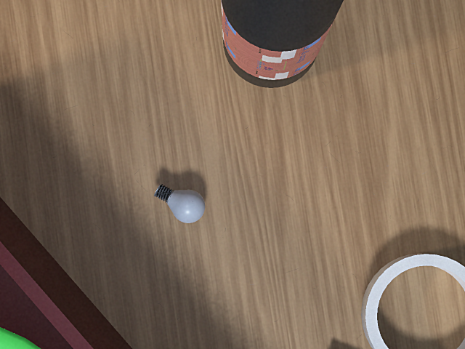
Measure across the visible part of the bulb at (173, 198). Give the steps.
True size ≈ 3.9 cm
Endpoints: (156, 190), (202, 213)
Apparent size = sqrt((202 - 156)^2 + (213 - 190)^2) = 51 px
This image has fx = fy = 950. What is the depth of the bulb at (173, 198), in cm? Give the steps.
Distance from the camera = focal length * true size / apparent size = 950 * 3.9 / 51 = 72.6 cm
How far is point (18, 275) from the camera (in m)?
0.619
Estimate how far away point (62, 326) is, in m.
0.617
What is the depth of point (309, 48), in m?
0.611
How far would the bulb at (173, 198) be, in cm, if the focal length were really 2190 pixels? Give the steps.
Distance from the camera = focal length * true size / apparent size = 2190 * 3.9 / 51 = 167.5 cm
